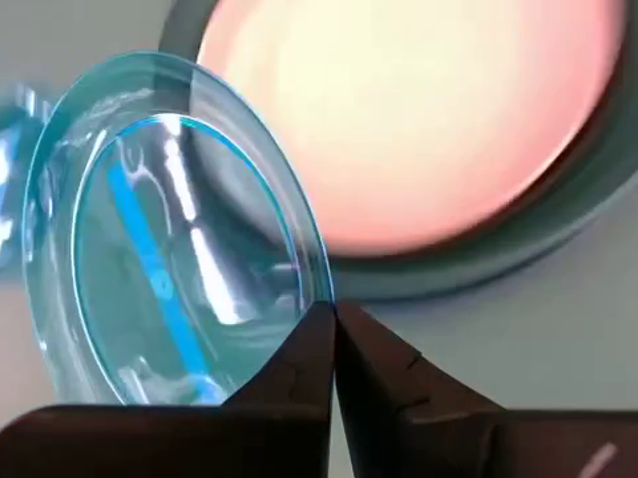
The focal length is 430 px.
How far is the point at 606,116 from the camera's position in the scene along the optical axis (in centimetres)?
17.6

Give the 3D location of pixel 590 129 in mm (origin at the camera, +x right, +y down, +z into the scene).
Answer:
(107, -43, 176)

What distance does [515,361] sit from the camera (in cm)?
18.7

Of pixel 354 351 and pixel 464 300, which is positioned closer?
pixel 354 351

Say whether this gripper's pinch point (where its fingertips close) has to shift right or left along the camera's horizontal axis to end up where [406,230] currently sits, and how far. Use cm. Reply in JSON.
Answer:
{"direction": "right", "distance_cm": 3.6}

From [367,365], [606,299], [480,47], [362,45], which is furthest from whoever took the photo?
[362,45]

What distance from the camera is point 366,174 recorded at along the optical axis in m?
0.21

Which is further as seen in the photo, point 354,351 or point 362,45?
point 362,45

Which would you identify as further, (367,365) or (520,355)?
(520,355)

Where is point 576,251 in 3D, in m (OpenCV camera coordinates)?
(0.108, 0.005, 0.189)

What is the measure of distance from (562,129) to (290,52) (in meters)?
0.14

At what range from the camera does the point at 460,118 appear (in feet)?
0.67

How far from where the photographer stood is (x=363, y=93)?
0.22m

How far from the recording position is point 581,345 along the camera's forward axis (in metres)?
0.18

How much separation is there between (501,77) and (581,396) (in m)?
0.14

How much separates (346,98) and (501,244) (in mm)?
106

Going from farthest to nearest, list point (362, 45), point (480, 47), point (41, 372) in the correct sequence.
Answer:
point (41, 372)
point (362, 45)
point (480, 47)

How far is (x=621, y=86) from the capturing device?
0.18 meters

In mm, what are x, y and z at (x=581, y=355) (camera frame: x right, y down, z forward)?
(106, 47, 181)

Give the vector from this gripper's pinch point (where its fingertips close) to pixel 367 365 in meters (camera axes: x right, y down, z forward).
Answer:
(0.006, 0.001, -0.037)

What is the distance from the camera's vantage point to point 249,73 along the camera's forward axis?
0.764 feet

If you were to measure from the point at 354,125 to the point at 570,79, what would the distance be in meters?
0.09

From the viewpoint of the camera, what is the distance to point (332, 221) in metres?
0.21

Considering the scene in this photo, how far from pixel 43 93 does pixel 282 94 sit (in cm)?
21.2

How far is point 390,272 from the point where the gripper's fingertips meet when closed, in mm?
89

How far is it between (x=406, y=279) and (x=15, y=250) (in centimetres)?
27.0

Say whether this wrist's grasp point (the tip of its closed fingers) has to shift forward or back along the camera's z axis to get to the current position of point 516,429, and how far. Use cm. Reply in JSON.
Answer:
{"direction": "back", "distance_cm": 7.4}
